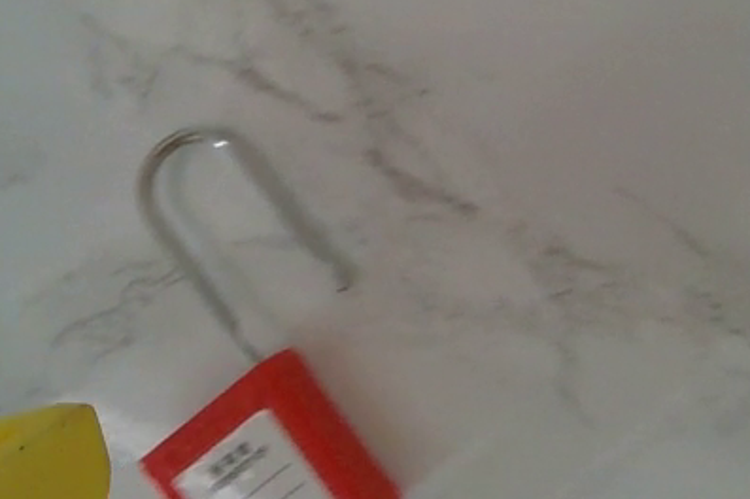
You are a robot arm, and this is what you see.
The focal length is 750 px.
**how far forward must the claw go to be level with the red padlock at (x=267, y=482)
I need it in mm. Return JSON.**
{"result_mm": 47}

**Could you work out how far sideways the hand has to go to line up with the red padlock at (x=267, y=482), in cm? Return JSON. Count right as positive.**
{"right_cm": -3.9}

